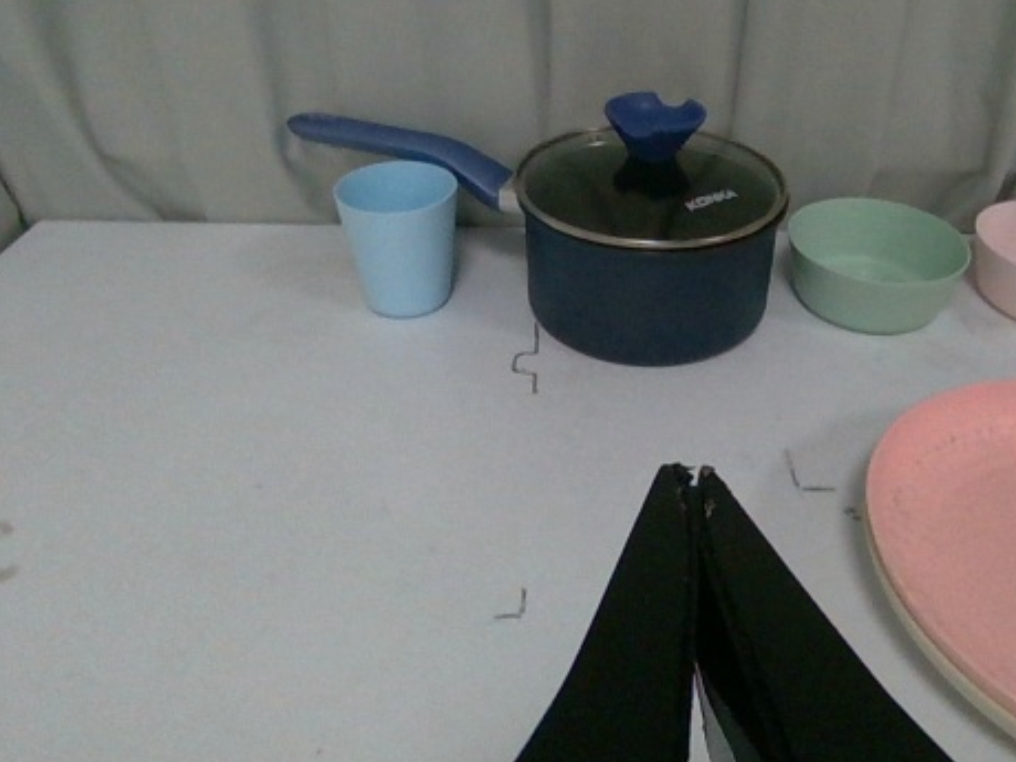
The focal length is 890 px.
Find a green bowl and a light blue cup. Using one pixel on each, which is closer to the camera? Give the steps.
Green bowl: pixel (877, 263), depth ≈ 63.5 cm
Light blue cup: pixel (400, 272), depth ≈ 55.6 cm
Comparison: 55.6 < 63.5
Answer: light blue cup
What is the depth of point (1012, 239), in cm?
64.3
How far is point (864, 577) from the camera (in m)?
0.400
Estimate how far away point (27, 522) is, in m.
0.427
